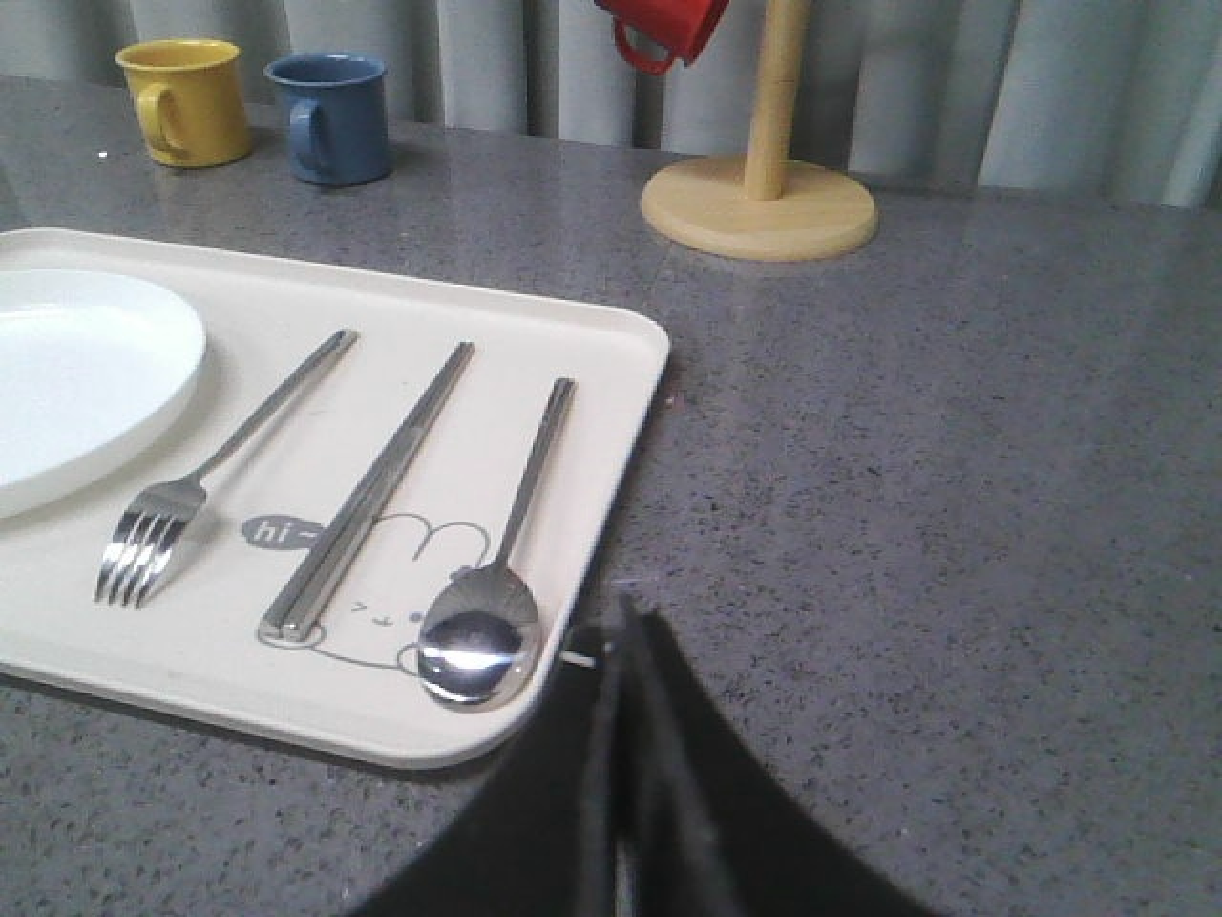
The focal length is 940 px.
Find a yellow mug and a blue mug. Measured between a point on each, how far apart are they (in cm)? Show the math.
Yellow mug: pixel (184, 85), depth ≈ 60.0 cm
Blue mug: pixel (333, 94), depth ≈ 58.0 cm
Difference across the image ≈ 10.1 cm
Depth difference = 60.0 - 58.0 = 2.0 cm
Total distance = √(difference across the image² + depth difference²) = √(10.1² + 2.0²) = 10.3 cm
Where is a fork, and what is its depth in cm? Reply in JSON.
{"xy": [155, 520], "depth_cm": 32.5}
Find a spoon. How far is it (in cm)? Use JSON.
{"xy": [482, 635], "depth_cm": 29.5}
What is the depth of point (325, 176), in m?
0.611
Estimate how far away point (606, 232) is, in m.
0.569
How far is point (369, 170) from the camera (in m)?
0.620
